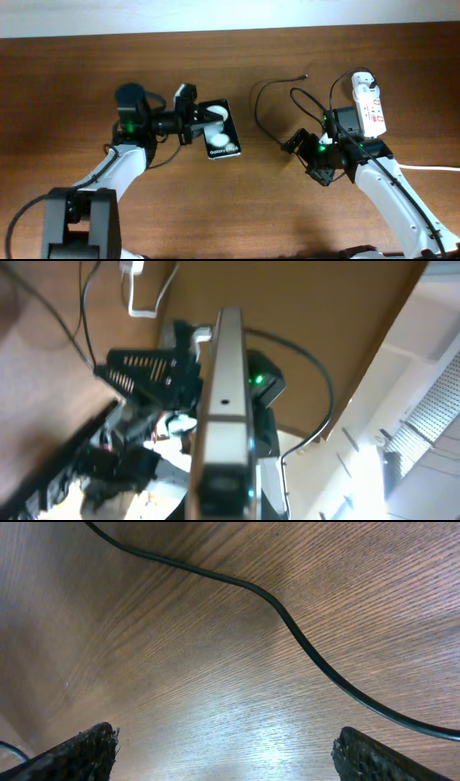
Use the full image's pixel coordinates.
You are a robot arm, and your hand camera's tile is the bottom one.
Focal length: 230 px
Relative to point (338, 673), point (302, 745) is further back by 44mm.
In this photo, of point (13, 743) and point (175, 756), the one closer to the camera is point (175, 756).
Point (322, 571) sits 138mm from the camera.
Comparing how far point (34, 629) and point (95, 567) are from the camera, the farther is point (34, 629).
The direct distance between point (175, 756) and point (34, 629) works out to 301mm.
